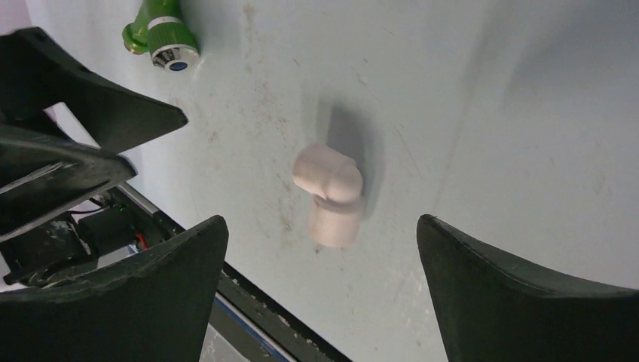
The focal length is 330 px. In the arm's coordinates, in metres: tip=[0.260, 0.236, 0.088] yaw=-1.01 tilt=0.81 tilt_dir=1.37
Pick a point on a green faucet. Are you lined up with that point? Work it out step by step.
Green faucet: at (158, 34)
Spot straight below the gripper: (398, 172)
Gap right in the image ≈ -0.197 m
Gap up in the image ≈ 0.091 m
Image right, in the arm's axes = (cos(yaw), sin(yaw)) = (cos(-1.01), sin(-1.01)) = (0.532, -0.847)
Image up, in the arm's axes = (-sin(yaw), cos(yaw)) = (0.847, 0.532)
Move = gap right × image right + gap up × image up = -0.197 × (0.532, -0.847) + 0.091 × (0.847, 0.532) = (-0.028, 0.215) m
Target = tip + move = (0.260, 0.236) + (-0.028, 0.215) = (0.232, 0.451) m
Distance to move = √((-0.028)² + 0.215²) = 0.217 m
Lined up (within 0.02 m)? 0.217 ≥ 0.02, so no
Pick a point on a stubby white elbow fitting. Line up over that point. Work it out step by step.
Stubby white elbow fitting: at (327, 175)
Spot straight below the gripper: (398, 172)
Gap right in the image ≈ -0.033 m
Gap up in the image ≈ 0.000 m
Image right, in the arm's axes = (cos(yaw), sin(yaw)) = (cos(-1.01), sin(-1.01)) = (0.532, -0.847)
Image up, in the arm's axes = (-sin(yaw), cos(yaw)) = (0.847, 0.532)
Move = gap right × image right + gap up × image up = -0.033 × (0.532, -0.847) + 0.000 × (0.847, 0.532) = (-0.018, 0.028) m
Target = tip + move = (0.260, 0.236) + (-0.018, 0.028) = (0.242, 0.264) m
Distance to move = √((-0.018)² + 0.028²) = 0.033 m
Lined up already (within 0.02 m)? 0.033 ≥ 0.02, so no
